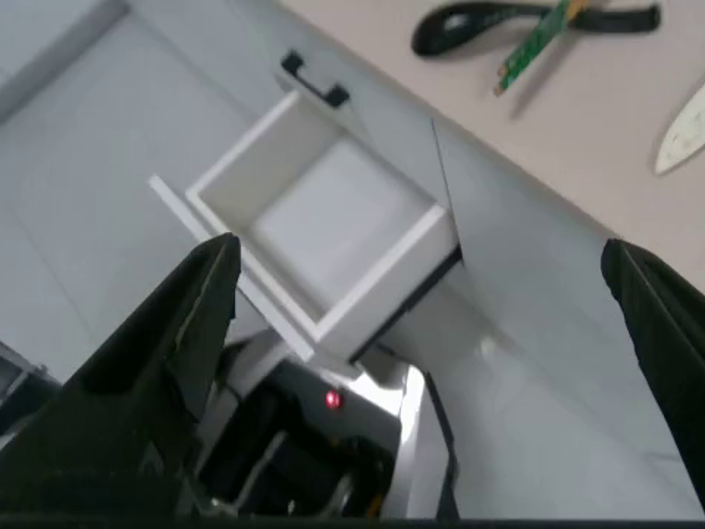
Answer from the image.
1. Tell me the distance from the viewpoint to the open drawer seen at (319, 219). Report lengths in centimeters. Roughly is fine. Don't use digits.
eighty-two centimetres
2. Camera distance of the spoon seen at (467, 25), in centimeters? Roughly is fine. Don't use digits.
thirty-four centimetres
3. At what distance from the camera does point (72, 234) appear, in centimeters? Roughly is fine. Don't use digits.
one hundred fifty-four centimetres
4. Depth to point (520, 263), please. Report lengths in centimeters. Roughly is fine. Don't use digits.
fifty-three centimetres
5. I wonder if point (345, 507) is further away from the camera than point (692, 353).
yes
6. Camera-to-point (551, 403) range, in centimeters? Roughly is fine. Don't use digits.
ninety-five centimetres
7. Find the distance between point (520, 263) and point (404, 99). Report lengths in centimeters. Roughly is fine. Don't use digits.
twenty-five centimetres
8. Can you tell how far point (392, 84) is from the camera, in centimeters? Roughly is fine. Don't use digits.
thirty-eight centimetres
